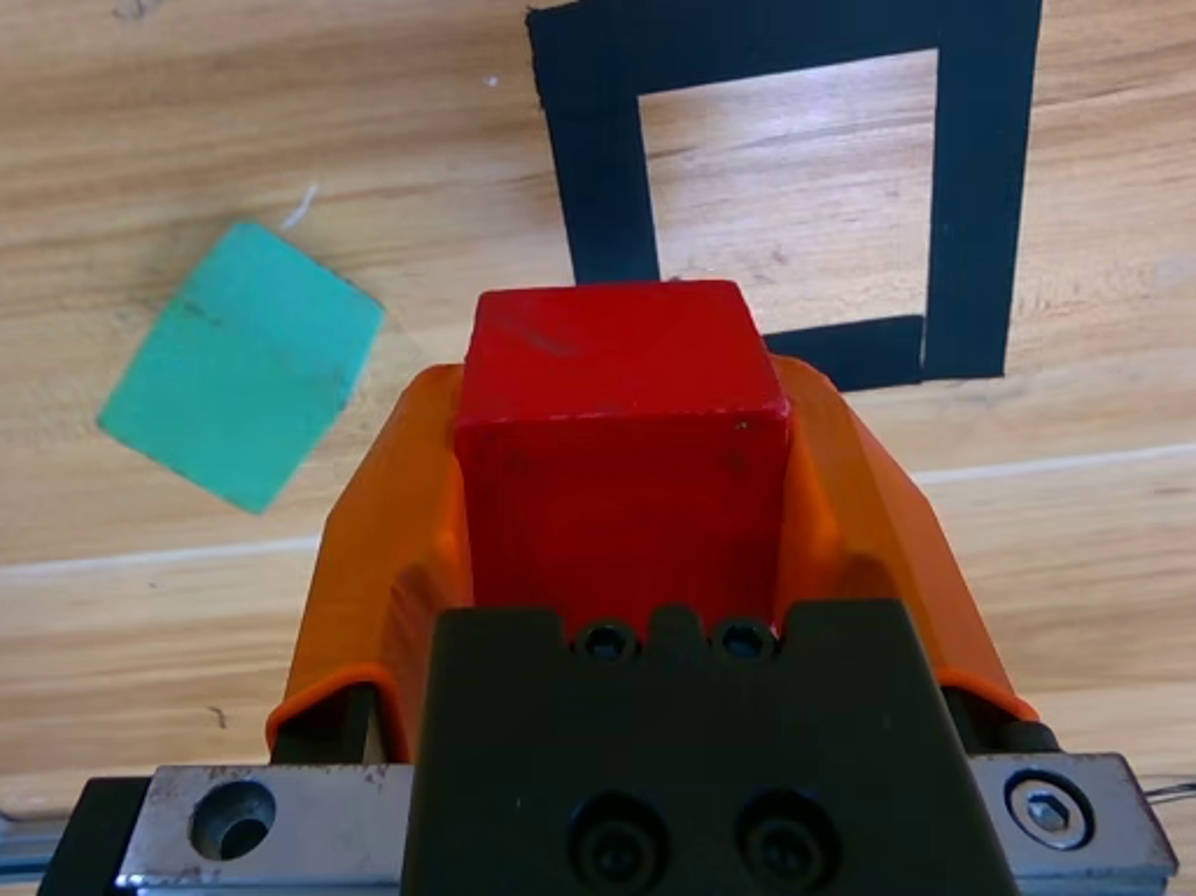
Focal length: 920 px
If the robot shifts sideways to the camera's right, does it go away from or toward the teal-green cube at <243, 372>? Format: JSON -> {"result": "away from"}
Suppose a toy car drives from the teal-green cube at <243, 372> straight to the photo's right side. Does it have to cross the middle of the photo? Format: JSON -> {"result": "yes"}
